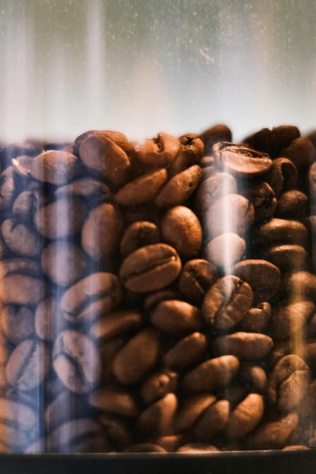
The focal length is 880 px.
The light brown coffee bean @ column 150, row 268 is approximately 0.3 inches in width.
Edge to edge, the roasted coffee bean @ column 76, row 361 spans 0.3 inches.
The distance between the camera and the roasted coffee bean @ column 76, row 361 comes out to 6.1 inches.
